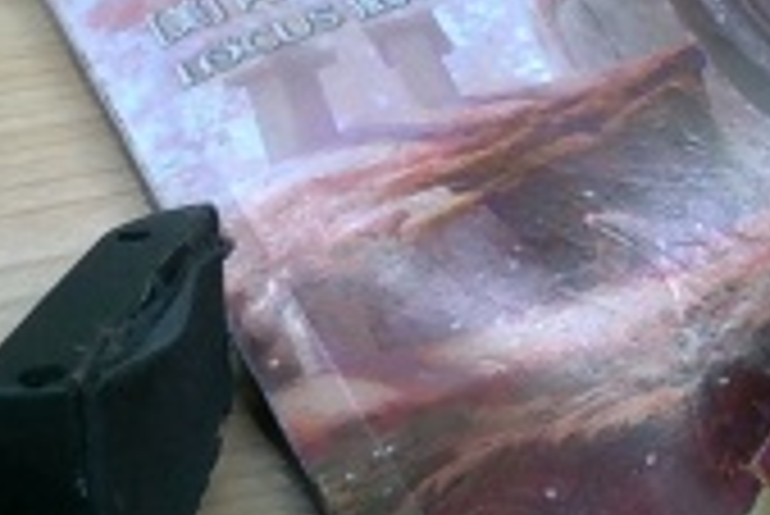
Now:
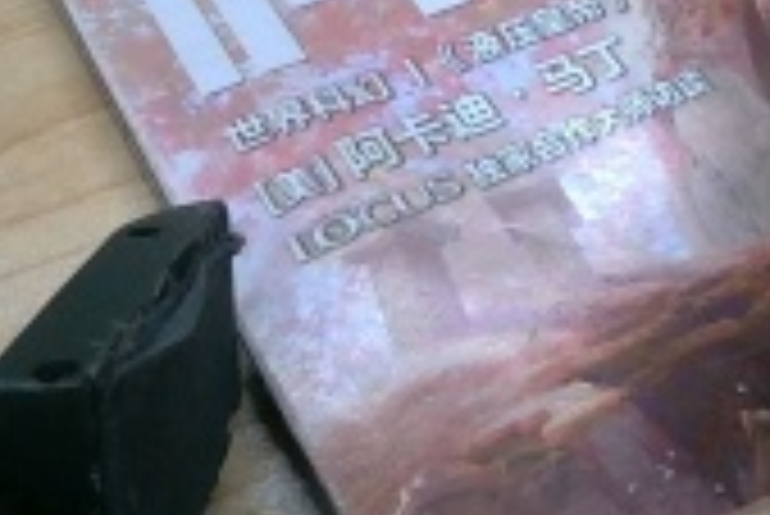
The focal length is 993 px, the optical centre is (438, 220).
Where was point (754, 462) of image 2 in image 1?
moved
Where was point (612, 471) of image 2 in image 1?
moved
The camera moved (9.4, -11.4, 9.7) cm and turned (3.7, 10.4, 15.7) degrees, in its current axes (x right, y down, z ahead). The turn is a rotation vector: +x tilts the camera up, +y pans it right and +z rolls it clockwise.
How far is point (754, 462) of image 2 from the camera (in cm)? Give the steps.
Same point in image 1: it moved, so can't triangulate
Estimated depth ≈ 8.9 cm
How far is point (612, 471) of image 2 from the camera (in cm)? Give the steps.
Same point in image 1: it moved, so can't triangulate
Estimated depth ≈ 8.8 cm
